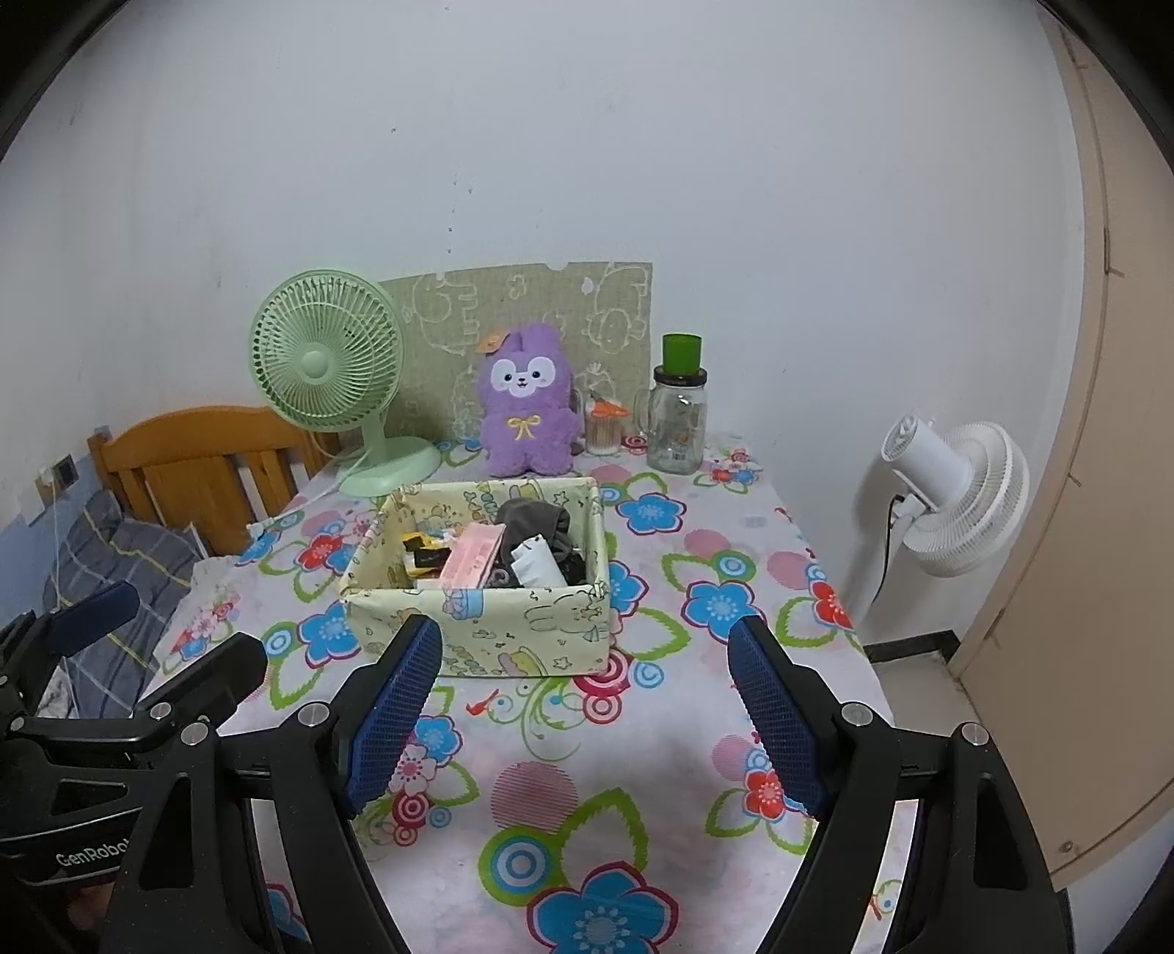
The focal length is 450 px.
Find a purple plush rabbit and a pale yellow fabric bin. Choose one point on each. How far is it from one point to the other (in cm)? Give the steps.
Purple plush rabbit: pixel (523, 385), depth: about 60.5 cm
Pale yellow fabric bin: pixel (499, 634), depth: about 30.5 cm
Gap across the image: about 25.5 cm
Depth gap = 60.5 - 30.5 = 30.0 cm
Straight-line distance = sqrt(gap across the image^2 + depth gap^2) = sqrt(25.5^2 + 30.0^2) = 39.4 cm
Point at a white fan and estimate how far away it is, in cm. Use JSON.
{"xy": [968, 478], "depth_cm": 53.7}
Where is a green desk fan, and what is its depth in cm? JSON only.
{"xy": [323, 339], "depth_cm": 44.2}
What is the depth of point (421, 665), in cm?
10.1
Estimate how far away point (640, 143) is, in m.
0.50
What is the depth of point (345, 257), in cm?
58.3
